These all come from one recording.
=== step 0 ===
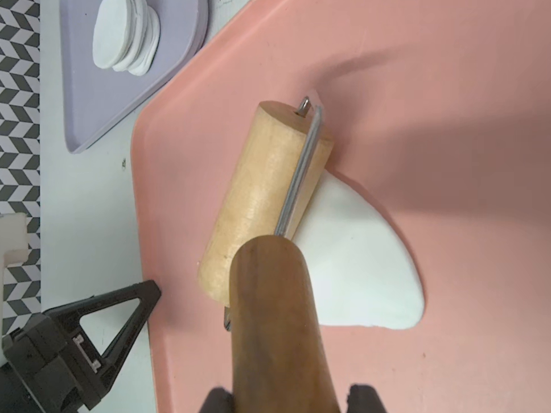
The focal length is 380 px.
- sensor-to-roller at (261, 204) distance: 18.2 centimetres.
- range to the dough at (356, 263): 18.9 centimetres.
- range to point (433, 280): 16.8 centimetres.
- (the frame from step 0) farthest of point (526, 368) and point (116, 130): Point (116, 130).
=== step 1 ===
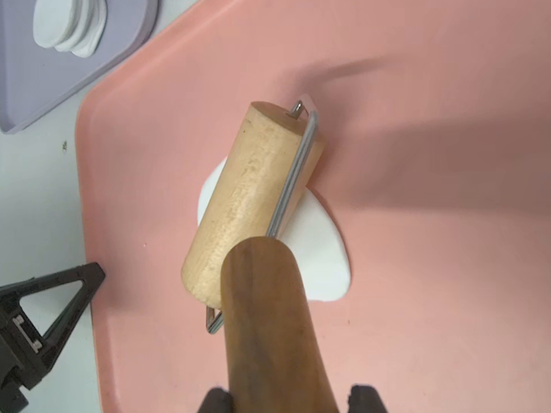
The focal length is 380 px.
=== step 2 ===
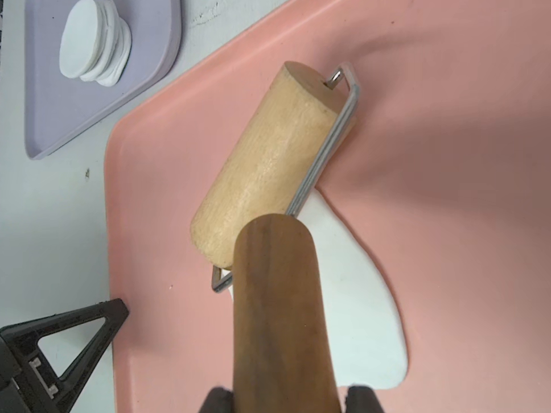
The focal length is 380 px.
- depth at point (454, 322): 16.0 centimetres.
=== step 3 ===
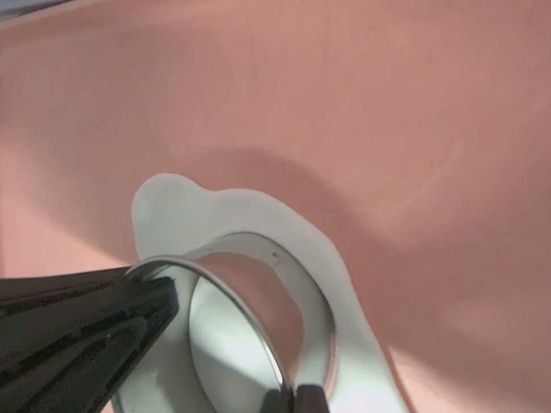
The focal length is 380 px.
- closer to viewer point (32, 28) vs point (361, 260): Point (361, 260).
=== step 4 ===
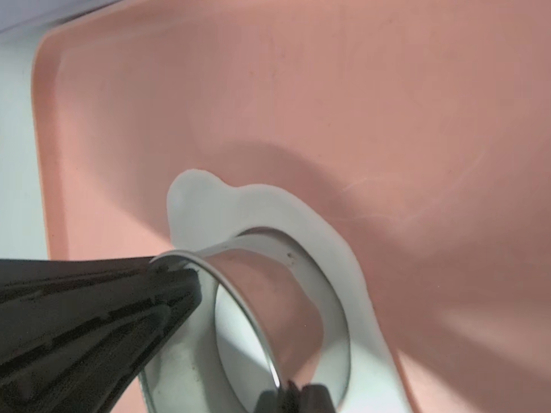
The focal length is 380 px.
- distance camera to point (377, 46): 10.3 centimetres.
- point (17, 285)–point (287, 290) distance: 7.7 centimetres.
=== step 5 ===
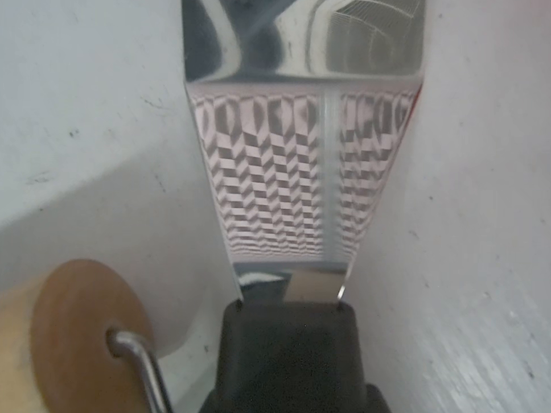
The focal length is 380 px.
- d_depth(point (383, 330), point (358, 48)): 2.0 centimetres.
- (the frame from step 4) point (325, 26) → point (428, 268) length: 7.1 centimetres.
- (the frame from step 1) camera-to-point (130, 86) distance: 29.4 centimetres.
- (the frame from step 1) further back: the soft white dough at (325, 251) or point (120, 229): Point (120, 229).
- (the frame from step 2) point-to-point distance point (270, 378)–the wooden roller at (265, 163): 10.2 centimetres.
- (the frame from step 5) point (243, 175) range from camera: 8.4 centimetres.
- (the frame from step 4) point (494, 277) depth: 9.8 centimetres.
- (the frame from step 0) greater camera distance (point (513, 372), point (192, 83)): Point (192, 83).
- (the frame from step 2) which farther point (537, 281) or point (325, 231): Point (325, 231).
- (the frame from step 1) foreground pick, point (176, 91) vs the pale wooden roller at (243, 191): The pale wooden roller at (243, 191).
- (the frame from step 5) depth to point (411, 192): 9.7 centimetres.
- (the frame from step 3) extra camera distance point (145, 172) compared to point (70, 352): 5.1 centimetres.
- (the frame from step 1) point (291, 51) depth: 20.7 centimetres.
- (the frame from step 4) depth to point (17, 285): 10.8 centimetres.
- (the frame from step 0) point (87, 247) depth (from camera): 45.4 centimetres.
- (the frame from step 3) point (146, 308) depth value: 12.5 centimetres.
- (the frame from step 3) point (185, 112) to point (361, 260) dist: 8.1 centimetres.
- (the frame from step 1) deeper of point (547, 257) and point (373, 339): Point (373, 339).
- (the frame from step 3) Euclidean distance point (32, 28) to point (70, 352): 14.4 centimetres.
